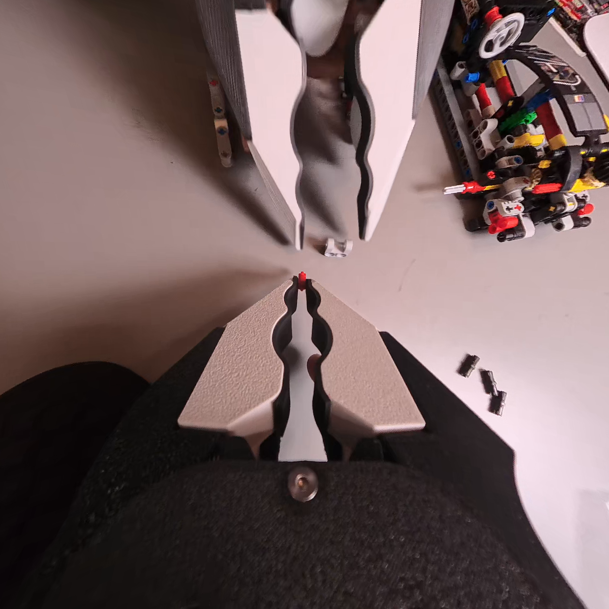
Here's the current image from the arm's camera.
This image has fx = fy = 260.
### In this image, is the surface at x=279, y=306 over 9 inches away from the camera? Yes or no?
no

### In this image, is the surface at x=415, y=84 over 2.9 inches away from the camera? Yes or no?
yes

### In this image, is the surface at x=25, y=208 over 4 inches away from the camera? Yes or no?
yes

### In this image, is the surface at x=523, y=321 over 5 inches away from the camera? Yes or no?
yes

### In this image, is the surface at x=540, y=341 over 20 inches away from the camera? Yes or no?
no

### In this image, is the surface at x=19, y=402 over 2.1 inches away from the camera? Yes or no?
yes

